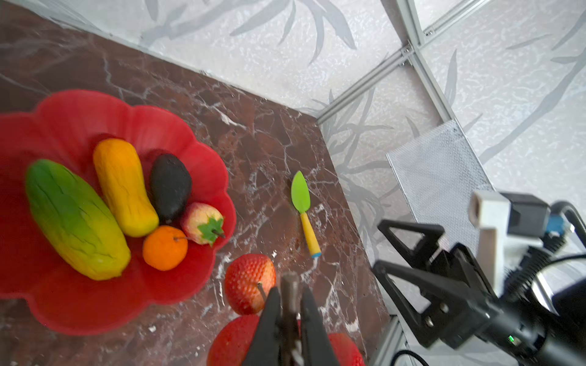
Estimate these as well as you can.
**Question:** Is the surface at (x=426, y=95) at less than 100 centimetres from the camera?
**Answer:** Yes

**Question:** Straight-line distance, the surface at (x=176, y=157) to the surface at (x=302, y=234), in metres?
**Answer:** Roughly 0.315 metres

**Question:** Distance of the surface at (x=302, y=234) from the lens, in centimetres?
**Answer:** Roughly 50.3 centimetres

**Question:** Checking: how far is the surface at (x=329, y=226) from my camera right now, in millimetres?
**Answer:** Roughly 604 millimetres

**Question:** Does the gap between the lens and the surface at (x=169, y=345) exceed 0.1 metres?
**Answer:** Yes

